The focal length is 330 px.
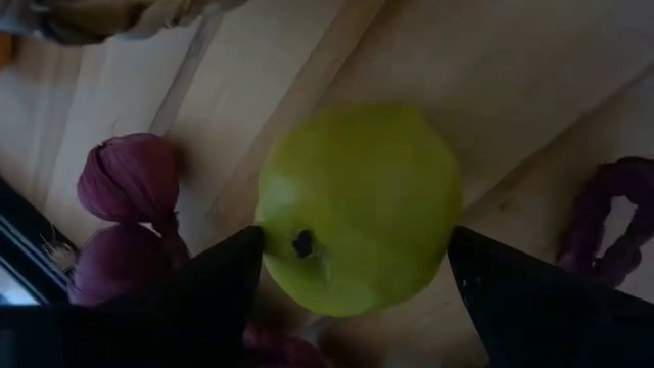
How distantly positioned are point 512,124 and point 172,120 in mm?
157

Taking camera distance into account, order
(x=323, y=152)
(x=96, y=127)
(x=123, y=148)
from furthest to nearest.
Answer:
(x=96, y=127) → (x=123, y=148) → (x=323, y=152)

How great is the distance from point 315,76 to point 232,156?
6.1 cm

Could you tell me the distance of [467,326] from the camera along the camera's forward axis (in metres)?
0.158

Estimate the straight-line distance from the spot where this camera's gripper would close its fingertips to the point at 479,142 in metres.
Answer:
0.061

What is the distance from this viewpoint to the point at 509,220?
0.132 metres

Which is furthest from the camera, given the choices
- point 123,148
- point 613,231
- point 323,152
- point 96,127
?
point 96,127

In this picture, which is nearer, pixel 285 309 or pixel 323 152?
pixel 323 152

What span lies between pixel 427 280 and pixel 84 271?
0.532ft

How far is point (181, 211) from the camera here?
0.644 ft

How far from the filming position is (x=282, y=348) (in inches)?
6.76

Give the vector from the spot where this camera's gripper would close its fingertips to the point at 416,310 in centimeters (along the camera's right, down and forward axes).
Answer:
(3.4, 4.3, 5.6)

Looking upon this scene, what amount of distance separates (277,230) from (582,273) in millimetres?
109

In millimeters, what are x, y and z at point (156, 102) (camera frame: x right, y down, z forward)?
(-89, -44, 170)

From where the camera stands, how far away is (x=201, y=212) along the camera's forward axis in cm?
19.1

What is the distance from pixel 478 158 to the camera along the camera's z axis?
0.418ft

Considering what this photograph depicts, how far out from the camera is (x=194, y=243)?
20.3 centimetres

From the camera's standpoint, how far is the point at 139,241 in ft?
0.570

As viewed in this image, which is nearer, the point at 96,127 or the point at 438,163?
the point at 438,163

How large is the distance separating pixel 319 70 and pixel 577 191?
108mm

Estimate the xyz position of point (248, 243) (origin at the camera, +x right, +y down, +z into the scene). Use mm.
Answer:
(-22, 16, 92)

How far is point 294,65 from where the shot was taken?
0.137 metres

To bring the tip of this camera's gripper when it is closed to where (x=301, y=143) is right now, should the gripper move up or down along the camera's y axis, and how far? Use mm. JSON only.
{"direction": "up", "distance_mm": 32}

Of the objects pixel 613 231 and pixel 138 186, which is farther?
pixel 138 186

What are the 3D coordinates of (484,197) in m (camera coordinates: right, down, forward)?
(0.062, 0.004, 0.132)

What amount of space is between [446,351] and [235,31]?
0.599 ft

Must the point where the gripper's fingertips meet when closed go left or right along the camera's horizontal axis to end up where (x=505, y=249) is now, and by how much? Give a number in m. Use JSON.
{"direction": "right", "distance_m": 0.036}
